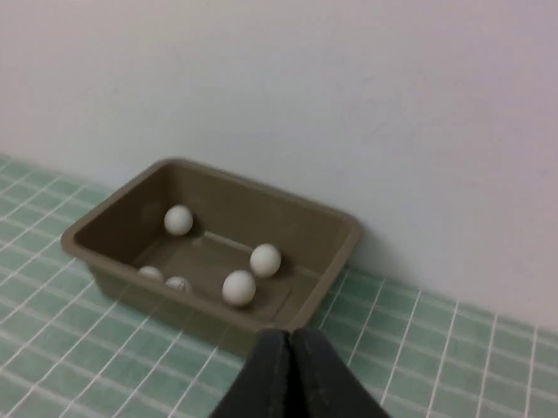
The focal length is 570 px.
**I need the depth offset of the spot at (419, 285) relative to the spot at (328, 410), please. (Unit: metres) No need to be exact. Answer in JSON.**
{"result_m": 0.59}

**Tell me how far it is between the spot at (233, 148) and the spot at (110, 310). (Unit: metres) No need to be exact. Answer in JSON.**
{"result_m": 0.25}

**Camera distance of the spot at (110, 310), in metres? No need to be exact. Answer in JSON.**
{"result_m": 0.70}

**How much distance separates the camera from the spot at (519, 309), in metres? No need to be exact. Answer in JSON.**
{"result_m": 0.64}

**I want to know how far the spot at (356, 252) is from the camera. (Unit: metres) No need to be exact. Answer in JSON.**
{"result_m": 0.68}

